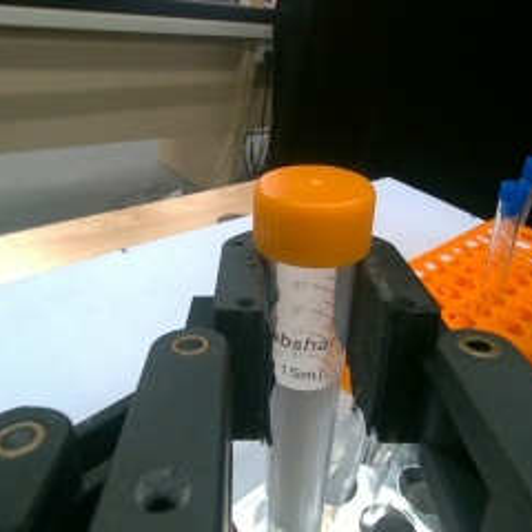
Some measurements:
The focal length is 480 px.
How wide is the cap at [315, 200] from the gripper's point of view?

About 2.2cm.

